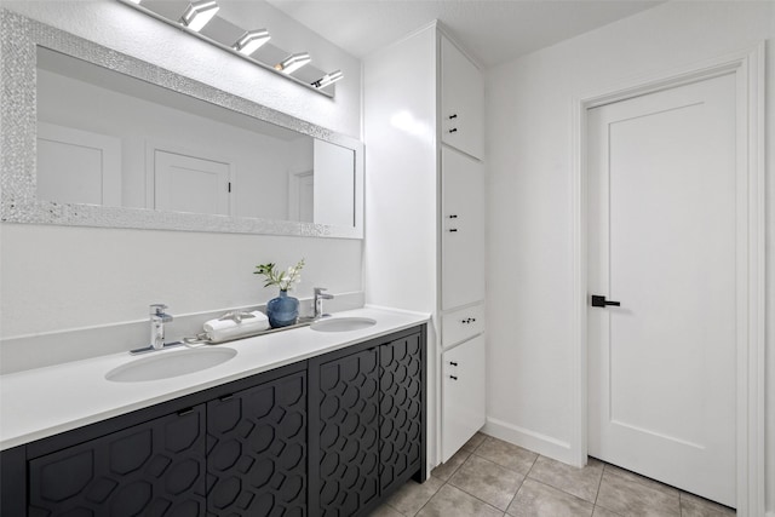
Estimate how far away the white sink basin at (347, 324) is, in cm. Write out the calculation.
Edges: (310, 326), (376, 323)
True size ≈ 35.7 cm
Size in the image = √((376 − 310)² + (326 − 323)²) = 66 px
Focal length ≈ 350 px
Depth = focal length × true size ÷ size in the image = 350 × 35.7 ÷ 66 = 189.3 cm
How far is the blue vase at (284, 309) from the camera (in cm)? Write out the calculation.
Edges: (282, 289), (282, 327)
True size ≈ 17.6 cm
Size in the image = 327 − 289 = 38 px
Depth = focal length × true size ÷ size in the image = 350 × 17.6 ÷ 38 = 162.1 cm
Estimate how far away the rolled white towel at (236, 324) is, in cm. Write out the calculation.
Edges: (204, 332), (268, 317)
True size ≈ 27.0 cm
Size in the image = √((268 − 204)² + (332 − 317)²) = 66 px
Depth = focal length × true size ÷ size in the image = 350 × 27.0 ÷ 66 = 143.2 cm
